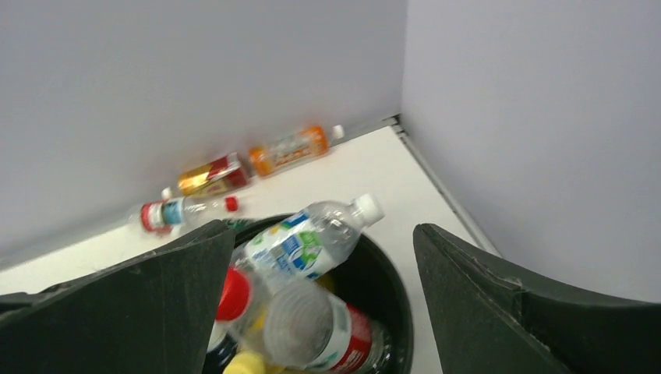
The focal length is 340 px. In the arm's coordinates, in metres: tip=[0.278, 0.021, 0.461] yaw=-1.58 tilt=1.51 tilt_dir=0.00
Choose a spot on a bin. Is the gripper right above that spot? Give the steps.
Bin: at (390, 312)
Spot straight below the gripper: (350, 322)
Gap right in the image ≈ 0.037 m
Gap up in the image ≈ 0.025 m
Image right, in the arm's axes = (cos(yaw), sin(yaw)) = (cos(-1.58), sin(-1.58)) = (-0.009, -1.000)
Image up, in the arm's axes = (-sin(yaw), cos(yaw)) = (1.000, -0.009)
Move = gap right × image right + gap up × image up = 0.037 × (-0.009, -1.000) + 0.025 × (1.000, -0.009) = (0.025, -0.037) m
Goal = tip + move = (0.278, 0.021) + (0.025, -0.037) = (0.303, -0.016) m
Distance to move = √(0.025² + (-0.037)²) = 0.045 m
Lined up (within 0.02 m)? 0.045 ≥ 0.02, so no
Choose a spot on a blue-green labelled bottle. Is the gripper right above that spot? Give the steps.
Blue-green labelled bottle: at (308, 241)
Spot straight below the gripper: (350, 322)
Gap right in the image ≈ -0.035 m
Gap up in the image ≈ 0.068 m
Image right, in the arm's axes = (cos(yaw), sin(yaw)) = (cos(-1.58), sin(-1.58)) = (-0.009, -1.000)
Image up, in the arm's axes = (-sin(yaw), cos(yaw)) = (1.000, -0.009)
Move = gap right × image right + gap up × image up = -0.035 × (-0.009, -1.000) + 0.068 × (1.000, -0.009) = (0.068, 0.034) m
Goal = tip + move = (0.278, 0.021) + (0.068, 0.034) = (0.346, 0.055) m
Distance to move = √(0.068² + 0.034²) = 0.076 m
Lined up (within 0.02 m)? 0.076 ≥ 0.02, so no
